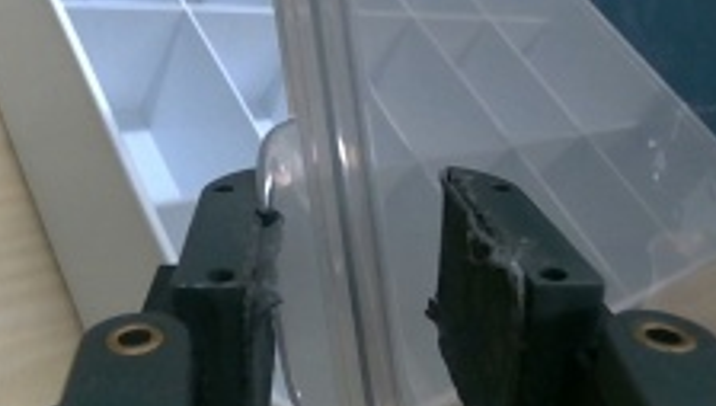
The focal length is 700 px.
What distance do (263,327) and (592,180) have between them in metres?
0.134

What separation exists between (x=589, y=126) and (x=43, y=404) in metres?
0.173

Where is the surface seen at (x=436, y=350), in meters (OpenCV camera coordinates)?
(0.013, 0.025, 0.119)

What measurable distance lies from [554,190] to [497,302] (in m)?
0.107

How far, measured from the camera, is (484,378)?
0.286 ft

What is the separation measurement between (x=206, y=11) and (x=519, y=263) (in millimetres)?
195

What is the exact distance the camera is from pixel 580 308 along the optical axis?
76 mm

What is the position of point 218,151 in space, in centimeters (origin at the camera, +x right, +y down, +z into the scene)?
(-4.8, -1.8, 23.7)

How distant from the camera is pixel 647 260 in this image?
0.657 ft

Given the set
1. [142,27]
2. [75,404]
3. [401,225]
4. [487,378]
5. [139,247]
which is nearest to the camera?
[75,404]

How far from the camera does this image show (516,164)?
175 millimetres

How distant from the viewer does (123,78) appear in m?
0.243

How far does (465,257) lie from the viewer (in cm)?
9.3

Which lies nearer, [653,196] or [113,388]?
[113,388]

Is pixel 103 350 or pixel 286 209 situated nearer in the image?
pixel 103 350

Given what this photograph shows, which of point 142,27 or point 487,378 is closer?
point 487,378

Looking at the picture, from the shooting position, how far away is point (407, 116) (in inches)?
5.93

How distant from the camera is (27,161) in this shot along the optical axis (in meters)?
0.221

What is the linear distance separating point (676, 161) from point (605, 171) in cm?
3.7

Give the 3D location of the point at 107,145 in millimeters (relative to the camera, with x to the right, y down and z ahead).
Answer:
(-65, -15, 174)

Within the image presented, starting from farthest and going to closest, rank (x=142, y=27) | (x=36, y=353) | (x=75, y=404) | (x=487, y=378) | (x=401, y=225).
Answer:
(x=142, y=27)
(x=36, y=353)
(x=401, y=225)
(x=487, y=378)
(x=75, y=404)

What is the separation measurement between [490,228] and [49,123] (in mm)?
160

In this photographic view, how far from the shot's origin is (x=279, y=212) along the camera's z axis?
10.4cm
